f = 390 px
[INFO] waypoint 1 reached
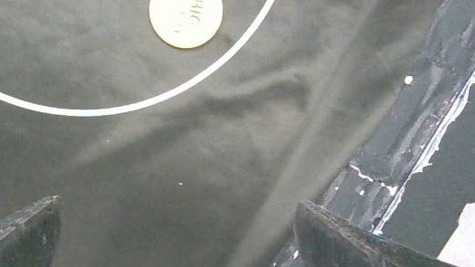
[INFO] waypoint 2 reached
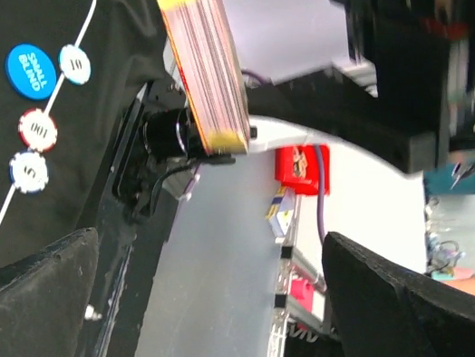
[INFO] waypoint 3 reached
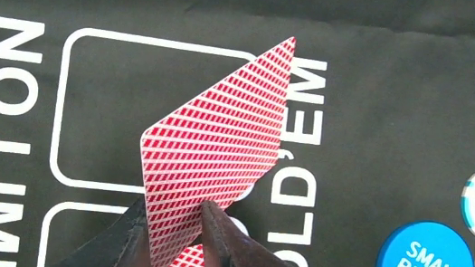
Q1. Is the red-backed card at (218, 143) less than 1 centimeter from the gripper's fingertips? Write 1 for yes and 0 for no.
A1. 0

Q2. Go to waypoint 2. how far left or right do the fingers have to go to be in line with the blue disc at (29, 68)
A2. 17.2 centimeters to the left

